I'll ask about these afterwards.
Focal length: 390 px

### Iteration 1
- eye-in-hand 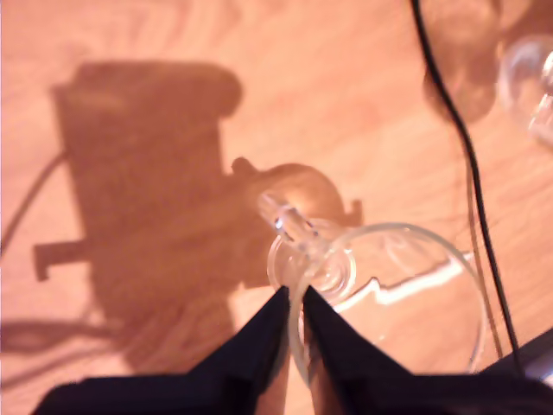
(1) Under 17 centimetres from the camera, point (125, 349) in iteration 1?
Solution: no

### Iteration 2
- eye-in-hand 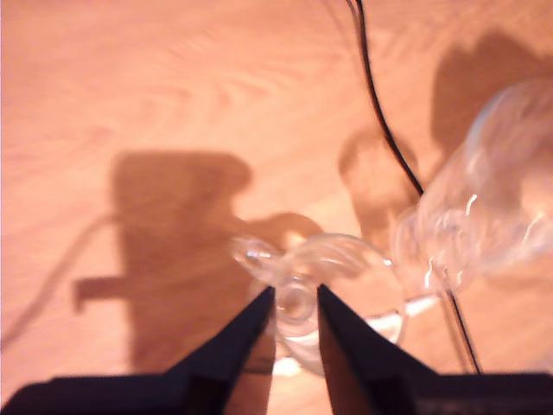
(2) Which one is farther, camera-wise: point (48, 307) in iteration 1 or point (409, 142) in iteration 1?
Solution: Probably point (409, 142) in iteration 1.
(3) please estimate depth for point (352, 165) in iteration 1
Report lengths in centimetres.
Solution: The depth is 25.1 centimetres.
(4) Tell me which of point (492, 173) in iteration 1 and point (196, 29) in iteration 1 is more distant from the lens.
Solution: Point (492, 173) in iteration 1 is further away.
